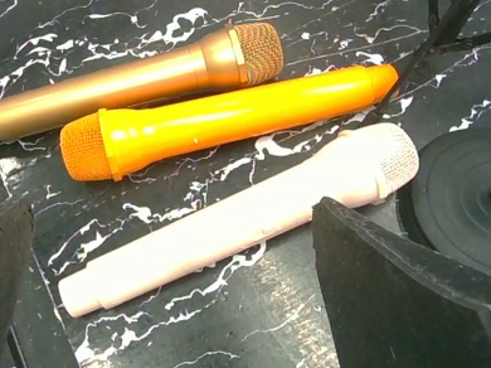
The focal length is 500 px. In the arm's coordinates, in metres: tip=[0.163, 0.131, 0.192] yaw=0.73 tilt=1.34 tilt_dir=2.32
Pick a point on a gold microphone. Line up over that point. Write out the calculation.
Gold microphone: pixel (237, 57)
Spot straight below the gripper: (201, 307)
Gap right in the picture ≈ 0.030 m
Gap up in the picture ≈ 0.157 m
Picture right, in the arm's axes = (cos(yaw), sin(yaw)) = (cos(0.73), sin(0.73)) = (0.745, 0.667)
Picture up, in the arm's axes = (-sin(yaw), cos(yaw)) = (-0.667, 0.745)
Move = gap right × picture right + gap up × picture up = 0.030 × (0.745, 0.667) + 0.157 × (-0.667, 0.745) = (-0.082, 0.137) m
Goal = tip + move = (0.163, 0.131) + (-0.082, 0.137) = (0.081, 0.268) m
Distance to move = √((-0.082)² + 0.137²) = 0.160 m
Already lined up (within 0.02 m)? 0.160 ≥ 0.02, so no
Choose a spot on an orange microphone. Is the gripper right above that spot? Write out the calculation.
Orange microphone: pixel (107, 145)
Spot straight below the gripper: (201, 307)
Gap right in the picture ≈ -0.055 m
Gap up in the picture ≈ 0.093 m
Picture right, in the arm's axes = (cos(yaw), sin(yaw)) = (cos(0.73), sin(0.73)) = (0.745, 0.667)
Picture up, in the arm's axes = (-sin(yaw), cos(yaw)) = (-0.667, 0.745)
Move = gap right × picture right + gap up × picture up = -0.055 × (0.745, 0.667) + 0.093 × (-0.667, 0.745) = (-0.103, 0.033) m
Goal = tip + move = (0.163, 0.131) + (-0.103, 0.033) = (0.060, 0.164) m
Distance to move = √((-0.103)² + 0.033²) = 0.108 m
Lined up (within 0.02 m)? 0.108 ≥ 0.02, so no
